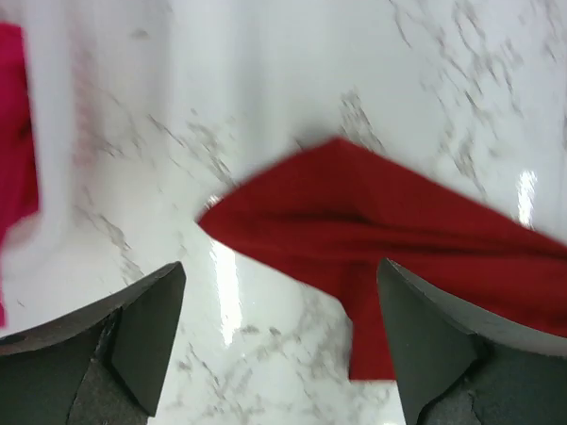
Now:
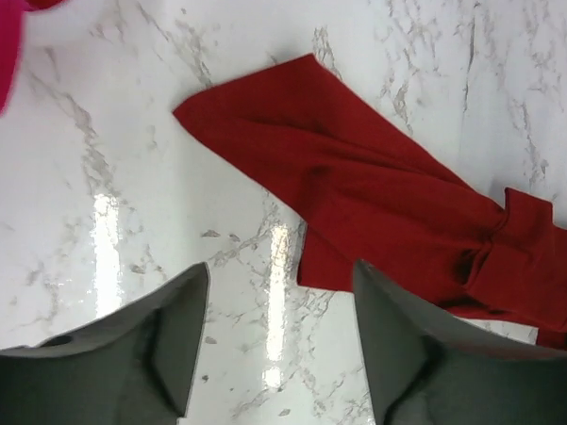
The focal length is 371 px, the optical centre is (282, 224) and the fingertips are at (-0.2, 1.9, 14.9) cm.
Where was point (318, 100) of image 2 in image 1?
[351, 184]
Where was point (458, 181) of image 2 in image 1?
[556, 249]
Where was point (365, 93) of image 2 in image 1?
[415, 157]
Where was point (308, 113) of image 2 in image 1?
[340, 200]
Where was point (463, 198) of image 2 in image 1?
[564, 274]
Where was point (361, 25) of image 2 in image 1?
[402, 76]
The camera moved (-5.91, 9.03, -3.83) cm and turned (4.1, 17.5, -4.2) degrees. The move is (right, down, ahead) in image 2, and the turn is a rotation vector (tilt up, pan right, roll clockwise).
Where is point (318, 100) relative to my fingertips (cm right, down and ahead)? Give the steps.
In image 1: (351, 184)
Lens distortion: small
Corrected for the turn = (351, 184) rotated by (-4.1, -17.5, 4.2) degrees = (238, 212)
Shift in y = 212 - 100 = 112 px
Pixels from centre = 212 - 224 = -12 px
Depth = (focal length * move down - pixels from centre * move ahead) / shift = (371 * 9.03 - (-12) * (-3.83)) / 112 = (3350.13 - 45.96) / 112 = 3304.17 / 112 = 29.5 cm
Right of the camera: about 2.8 cm
Down from the camera: about -10.0 cm
From the fingertips = (right, down, depth) - fingertips = (2.8, -10.0, 29.5) - (-0.2, 1.9, 14.9) = (3.0, -11.9, 14.6) cm
If I closed now, would that point be between the fingertips? no
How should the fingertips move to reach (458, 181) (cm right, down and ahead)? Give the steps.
In image 1: (556, 249)
Lens distortion: small
Corrected for the turn = (556, 249) rotated by (-4.1, -17.5, 4.2) degrees = (408, 284)
Shift in y = 284 - 181 = 103 px
Pixels from centre = 284 - 224 = 60 px
Depth = (focal length * move down - pixels from centre * move ahead) / shift = (371 * 9.03 - 60 * (-3.83)) / 103 = (3350.13 - (-229.8)) / 103 = 3579.93 / 103 = 34.8 cm
Right of the camera = (x - centre x) * depth / focal length = (458 - 282) * 34.8 / 371 = 16.5 cm
Down from the camera = (y - centre y) * depth / focal length = (181 - 224) * 34.8 / 371 = -4.0 cm
From the fingertips = (right, down, depth) - fingertips = (16.5, -4.0, 34.8) - (-0.2, 1.9, 14.9) = (16.7, -5.9, 19.9) cm
If I closed now, would that point be between the fingertips? no
